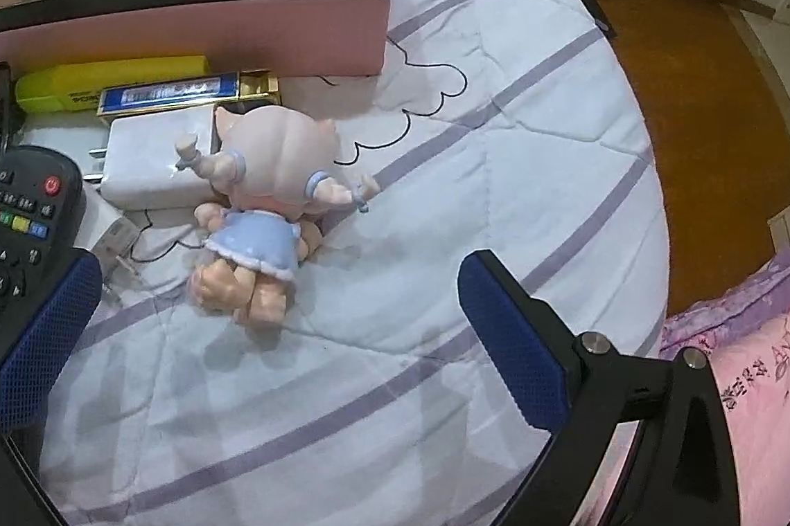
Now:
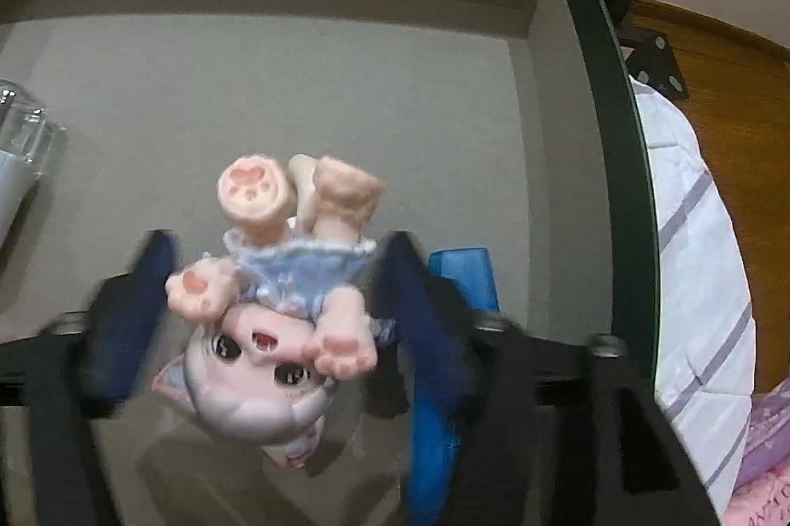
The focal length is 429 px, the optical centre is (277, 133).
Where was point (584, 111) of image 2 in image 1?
out of view
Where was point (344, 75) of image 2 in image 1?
out of view
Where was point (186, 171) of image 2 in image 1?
out of view
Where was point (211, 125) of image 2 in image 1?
out of view
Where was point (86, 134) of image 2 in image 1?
out of view
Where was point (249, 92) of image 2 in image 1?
out of view
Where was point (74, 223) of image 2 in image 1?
out of view
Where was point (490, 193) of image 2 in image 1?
out of view
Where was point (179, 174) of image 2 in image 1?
out of view
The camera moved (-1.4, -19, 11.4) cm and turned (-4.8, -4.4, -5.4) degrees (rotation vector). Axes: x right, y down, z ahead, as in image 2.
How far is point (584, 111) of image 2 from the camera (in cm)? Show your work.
Match in image 1: out of view, so can't triangulate
Depth by eye ≈ 10.7 cm
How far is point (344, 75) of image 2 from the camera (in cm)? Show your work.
Match in image 1: out of view, so can't triangulate
Depth by eye ≈ 16.1 cm
